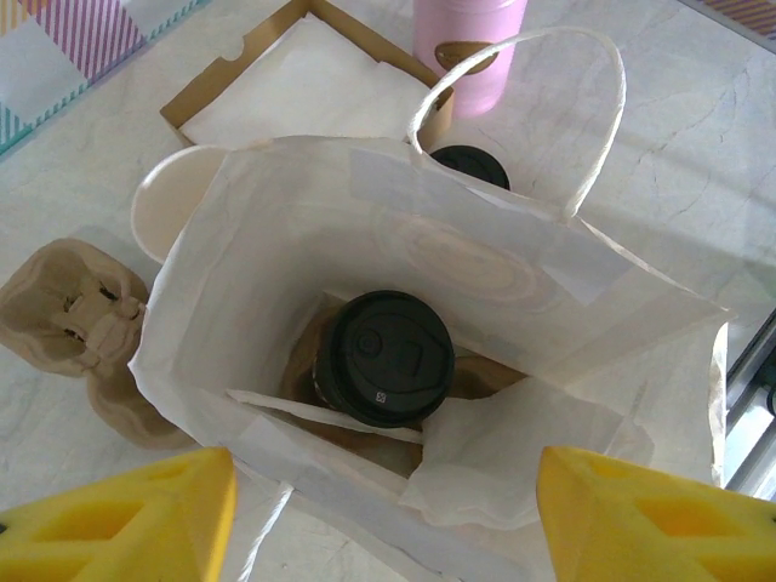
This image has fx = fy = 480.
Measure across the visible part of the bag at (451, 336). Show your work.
True size ≈ 17.7 cm
Edge pixels: (198, 441), (638, 259)
Apparent size = sqrt((638 - 198)^2 + (441 - 259)^2) = 476 px
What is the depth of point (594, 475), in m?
0.076
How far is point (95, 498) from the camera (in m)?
0.070
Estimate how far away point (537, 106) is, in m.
0.519
